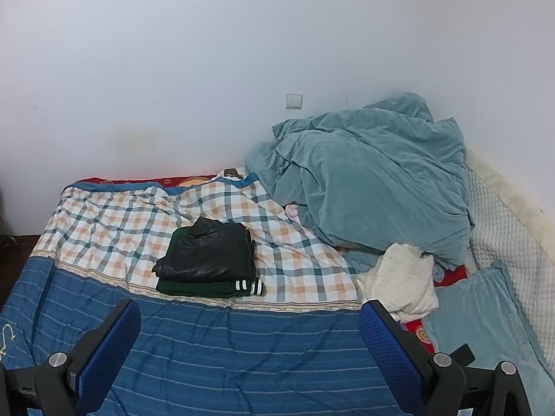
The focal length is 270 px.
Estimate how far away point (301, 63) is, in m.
1.037
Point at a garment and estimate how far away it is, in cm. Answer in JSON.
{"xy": [215, 250], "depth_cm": 82.8}
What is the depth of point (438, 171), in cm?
81.0
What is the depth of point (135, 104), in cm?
110.5
